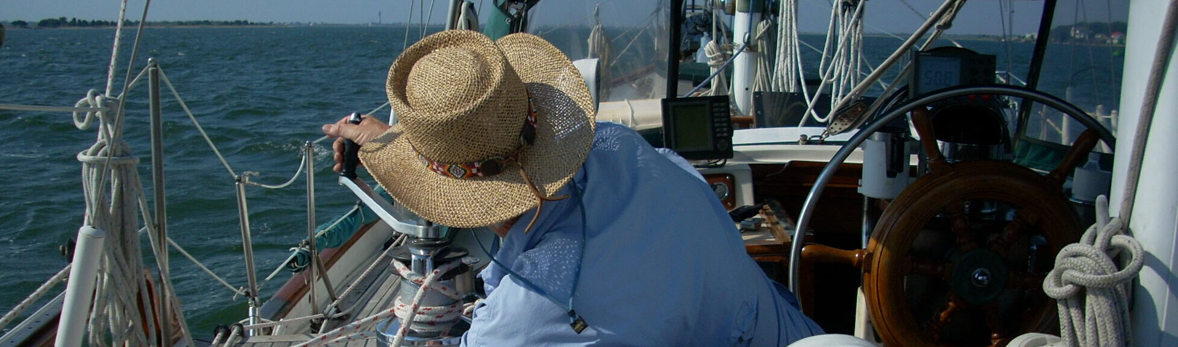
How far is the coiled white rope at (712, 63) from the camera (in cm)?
532.8
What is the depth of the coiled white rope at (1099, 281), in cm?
112.2
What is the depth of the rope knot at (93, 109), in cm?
183.3
